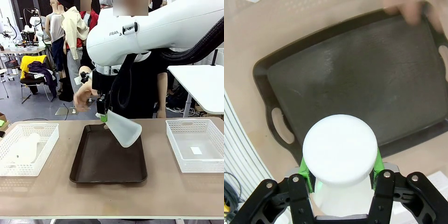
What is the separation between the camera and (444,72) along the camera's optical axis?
30.8 cm

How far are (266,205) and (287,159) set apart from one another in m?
0.32

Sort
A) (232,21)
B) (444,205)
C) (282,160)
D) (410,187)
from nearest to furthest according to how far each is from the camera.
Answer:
1. (444,205)
2. (410,187)
3. (232,21)
4. (282,160)

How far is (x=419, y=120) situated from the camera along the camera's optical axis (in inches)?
13.59

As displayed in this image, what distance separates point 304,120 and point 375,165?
261mm

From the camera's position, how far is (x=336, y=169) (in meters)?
0.11

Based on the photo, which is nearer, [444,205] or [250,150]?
[444,205]

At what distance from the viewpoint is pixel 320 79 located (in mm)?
329

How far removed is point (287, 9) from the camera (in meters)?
0.29

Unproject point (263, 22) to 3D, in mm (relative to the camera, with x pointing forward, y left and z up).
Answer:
(298, 153, 187)

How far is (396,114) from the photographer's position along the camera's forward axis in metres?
0.34

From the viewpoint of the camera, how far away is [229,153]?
570 mm

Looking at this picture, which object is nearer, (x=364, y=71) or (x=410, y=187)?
(x=410, y=187)

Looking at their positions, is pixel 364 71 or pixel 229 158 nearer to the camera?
pixel 364 71

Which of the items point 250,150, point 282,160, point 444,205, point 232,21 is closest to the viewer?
point 444,205

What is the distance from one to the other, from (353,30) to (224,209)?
91.6cm

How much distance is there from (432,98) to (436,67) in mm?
68

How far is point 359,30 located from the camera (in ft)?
0.97

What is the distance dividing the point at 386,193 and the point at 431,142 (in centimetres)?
35.1

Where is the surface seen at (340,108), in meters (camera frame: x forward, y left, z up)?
(0.344, -0.010, 0.008)

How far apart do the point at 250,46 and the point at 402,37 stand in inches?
12.34

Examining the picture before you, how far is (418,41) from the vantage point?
0.967 feet

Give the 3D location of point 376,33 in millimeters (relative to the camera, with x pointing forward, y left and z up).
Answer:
(297, -78, 151)
